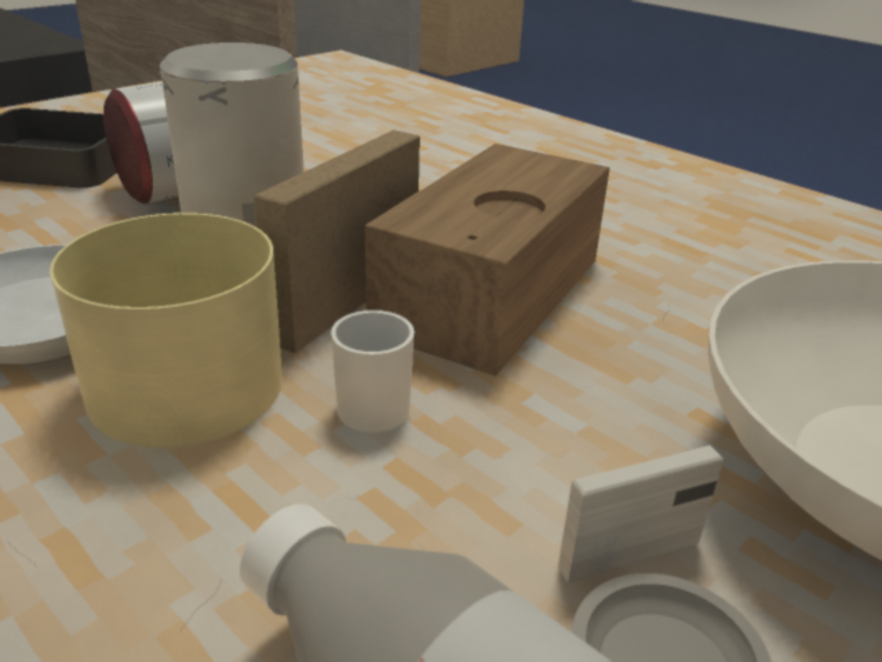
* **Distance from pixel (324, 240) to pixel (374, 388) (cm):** 9
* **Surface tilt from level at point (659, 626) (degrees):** 0
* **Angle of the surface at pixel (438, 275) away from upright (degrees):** 0
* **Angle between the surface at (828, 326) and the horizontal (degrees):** 49
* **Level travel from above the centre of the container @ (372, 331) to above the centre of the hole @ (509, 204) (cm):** 11
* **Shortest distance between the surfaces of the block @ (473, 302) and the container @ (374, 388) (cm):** 3
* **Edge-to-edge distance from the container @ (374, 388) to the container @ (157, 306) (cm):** 3
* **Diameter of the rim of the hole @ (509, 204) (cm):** 4
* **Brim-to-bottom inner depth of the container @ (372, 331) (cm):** 4
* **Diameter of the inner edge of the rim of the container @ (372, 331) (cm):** 3
